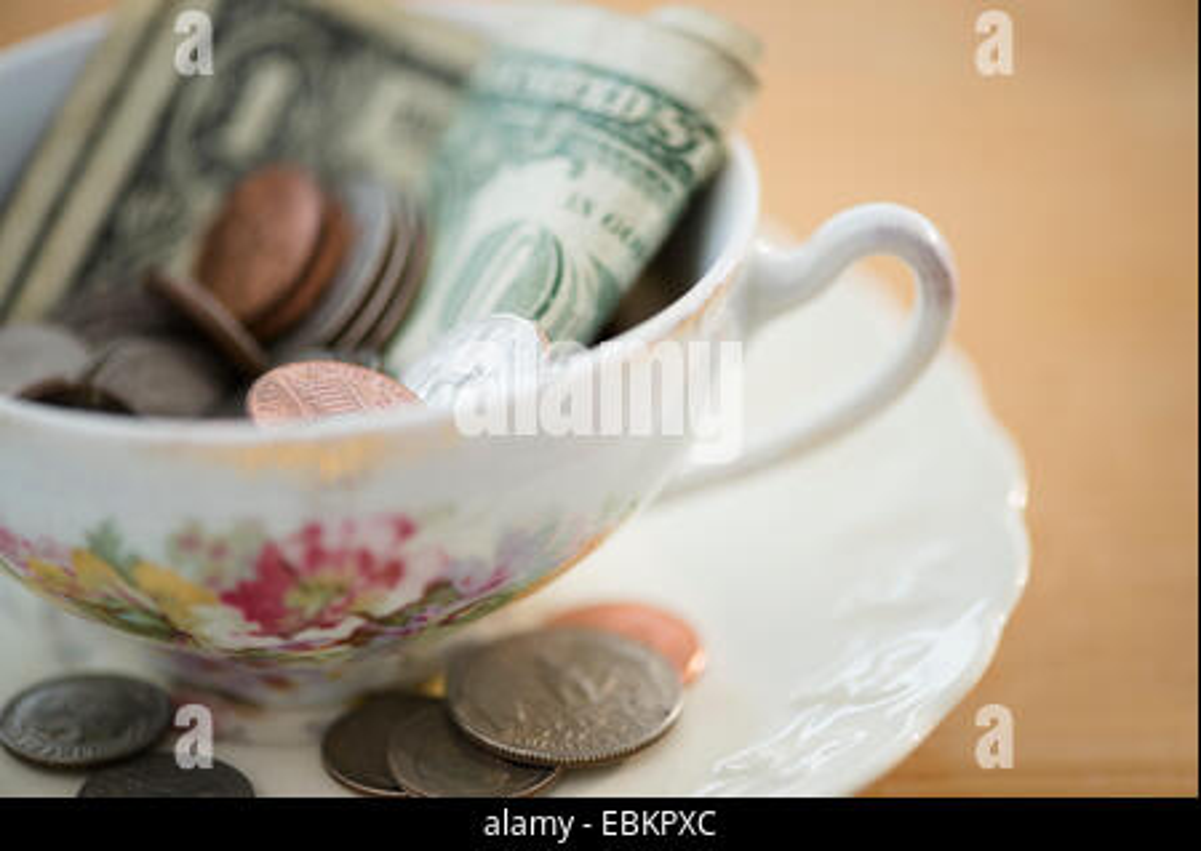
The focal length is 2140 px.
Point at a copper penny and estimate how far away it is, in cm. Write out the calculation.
Location: (321, 393)
Opposite edges: (246, 398), (415, 396)
Apparent size = √((415 - 246)² + (398 - 396)²) = 169 px
True size ≈ 1.7 cm
Distance = focal length · true size / apparent size = 2140 · 1.7 / 169 = 21.5 cm
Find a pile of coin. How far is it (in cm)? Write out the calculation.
Location: (524, 710)
Opposite edges: (329, 772), (700, 652)
Apparent size = √((700 - 329)² + (772 - 652)²) = 390 px
True size ≈ 4.2 cm
Distance = focal length · true size / apparent size = 2140 · 4.2 / 390 = 23.0 cm
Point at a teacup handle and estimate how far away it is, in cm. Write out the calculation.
Location: (812, 281)
Opposite edges: (676, 494), (916, 214)
Apparent size = √((916 - 676)² + (494 - 214)²) = 369 px
True size ≈ 4.1 cm
Distance = focal length · true size / apparent size = 2140 · 4.1 / 369 = 23.8 cm
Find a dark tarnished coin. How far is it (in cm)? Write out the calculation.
Location: (564, 697)
Opposite edges: (447, 692), (681, 697)
Apparent size = √((681 - 447)² + (697 - 692)²) = 234 px
True size ≈ 2.6 cm
Distance = focal length · true size / apparent size = 2140 · 2.6 / 234 = 23.8 cm
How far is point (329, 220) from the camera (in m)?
0.26
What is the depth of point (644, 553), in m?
0.27
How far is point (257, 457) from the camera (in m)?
0.20
